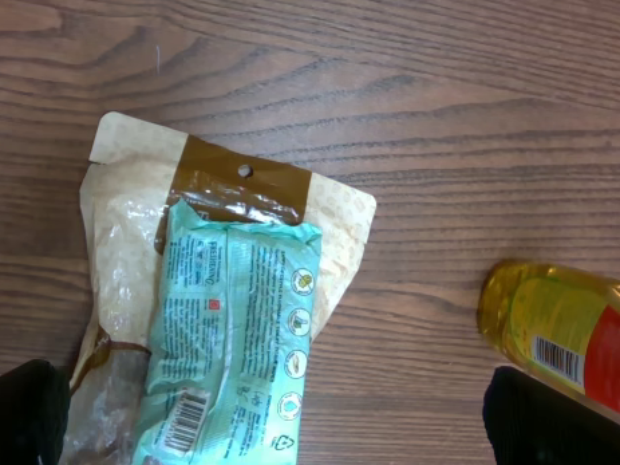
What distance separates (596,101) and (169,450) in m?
0.313

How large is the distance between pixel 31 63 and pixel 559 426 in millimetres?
244

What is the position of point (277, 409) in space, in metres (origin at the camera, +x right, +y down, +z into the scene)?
(-0.015, 0.080, 0.195)

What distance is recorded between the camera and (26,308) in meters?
0.214

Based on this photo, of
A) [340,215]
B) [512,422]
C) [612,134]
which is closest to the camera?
[512,422]

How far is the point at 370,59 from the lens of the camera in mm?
243

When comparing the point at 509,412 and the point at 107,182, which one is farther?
the point at 107,182

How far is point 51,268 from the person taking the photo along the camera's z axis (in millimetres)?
214

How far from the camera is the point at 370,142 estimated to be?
0.250m

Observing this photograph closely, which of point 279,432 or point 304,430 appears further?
point 304,430

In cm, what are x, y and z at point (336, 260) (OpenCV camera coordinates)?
(1.4, 1.6, 24.5)

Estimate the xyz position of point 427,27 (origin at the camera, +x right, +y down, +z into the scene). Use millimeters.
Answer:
(65, -114, 249)

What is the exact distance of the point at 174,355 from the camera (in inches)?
7.70

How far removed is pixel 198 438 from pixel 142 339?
51mm

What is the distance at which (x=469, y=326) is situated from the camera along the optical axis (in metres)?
0.284

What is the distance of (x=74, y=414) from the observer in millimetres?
194

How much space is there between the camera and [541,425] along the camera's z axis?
81 millimetres

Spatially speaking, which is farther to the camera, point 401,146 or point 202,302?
point 401,146

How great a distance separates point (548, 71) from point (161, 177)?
0.234 metres

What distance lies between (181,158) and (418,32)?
14.9 cm

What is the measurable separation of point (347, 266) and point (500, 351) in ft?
0.372

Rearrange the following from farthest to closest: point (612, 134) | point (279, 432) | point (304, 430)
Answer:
point (612, 134) → point (304, 430) → point (279, 432)

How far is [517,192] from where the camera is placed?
279 millimetres
